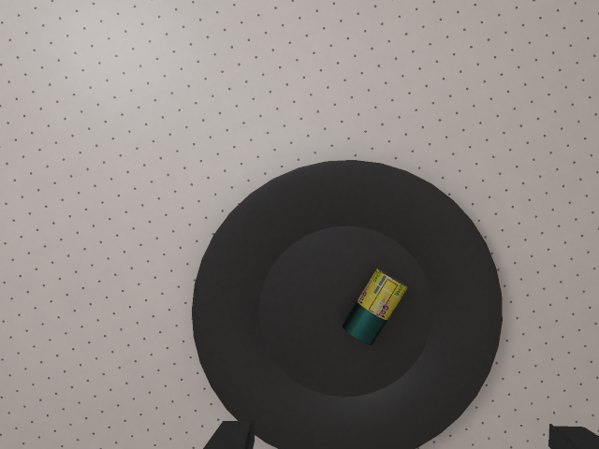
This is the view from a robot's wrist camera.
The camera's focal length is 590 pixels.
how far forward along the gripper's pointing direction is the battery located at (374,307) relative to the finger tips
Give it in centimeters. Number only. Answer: 28.1
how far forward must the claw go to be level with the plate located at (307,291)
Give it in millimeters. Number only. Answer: 306
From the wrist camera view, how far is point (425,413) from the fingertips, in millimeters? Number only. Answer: 330
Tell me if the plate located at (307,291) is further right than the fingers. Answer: no
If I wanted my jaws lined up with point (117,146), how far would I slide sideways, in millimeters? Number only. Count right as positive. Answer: -164
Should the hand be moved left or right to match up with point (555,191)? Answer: right
